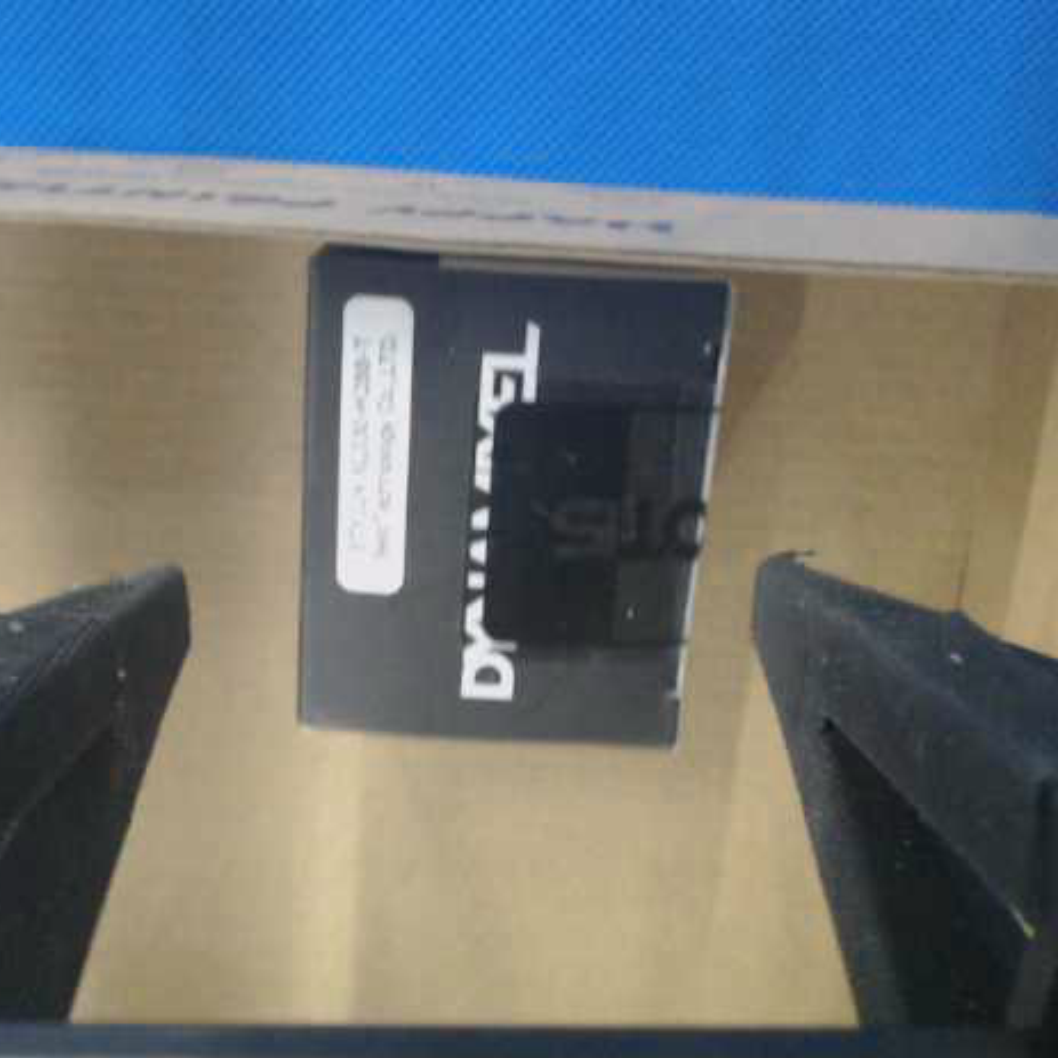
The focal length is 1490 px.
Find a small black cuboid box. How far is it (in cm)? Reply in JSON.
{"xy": [513, 417], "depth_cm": 16.3}
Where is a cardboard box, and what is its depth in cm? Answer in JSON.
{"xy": [10, 389], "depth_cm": 21.6}
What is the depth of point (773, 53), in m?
0.197
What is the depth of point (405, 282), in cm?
15.9
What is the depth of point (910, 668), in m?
0.120
